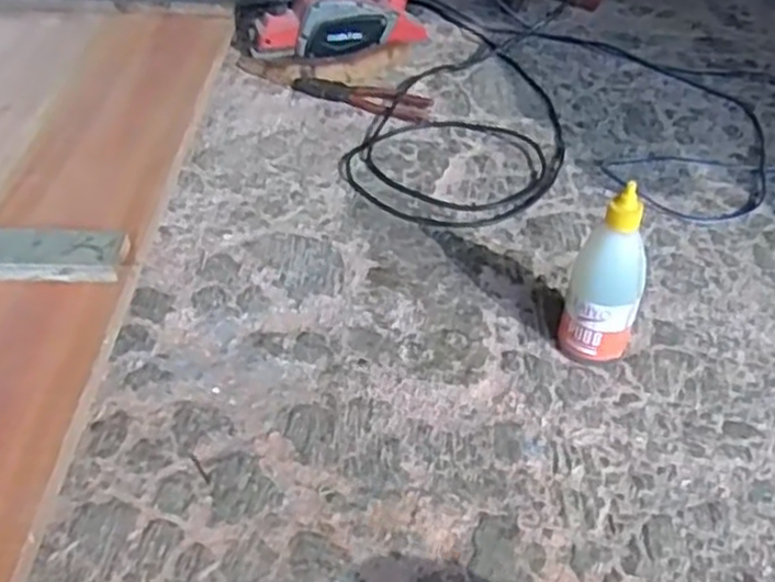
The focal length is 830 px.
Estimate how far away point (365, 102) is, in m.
1.182
